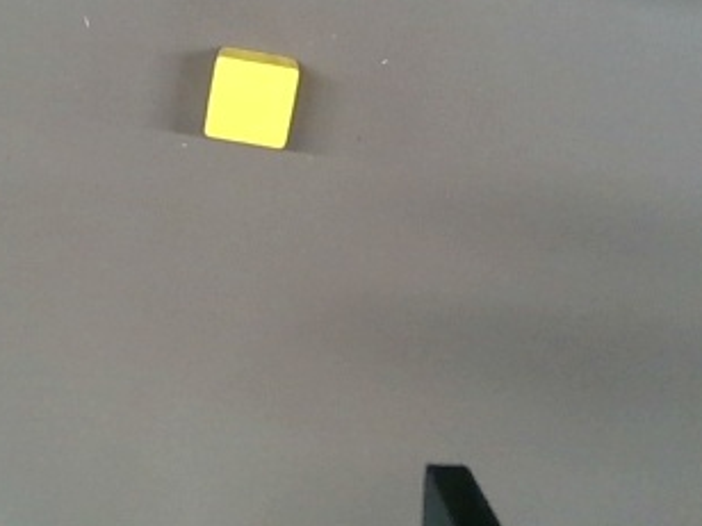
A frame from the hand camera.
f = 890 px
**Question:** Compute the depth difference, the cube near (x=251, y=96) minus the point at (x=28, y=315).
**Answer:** -8.9 cm

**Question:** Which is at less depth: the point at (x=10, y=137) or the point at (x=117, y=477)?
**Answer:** the point at (x=10, y=137)

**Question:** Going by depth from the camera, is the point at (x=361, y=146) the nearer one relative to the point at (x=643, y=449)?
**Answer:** yes

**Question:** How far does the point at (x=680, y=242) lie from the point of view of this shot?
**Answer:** 62.6 cm

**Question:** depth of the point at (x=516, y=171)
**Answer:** 59.8 cm

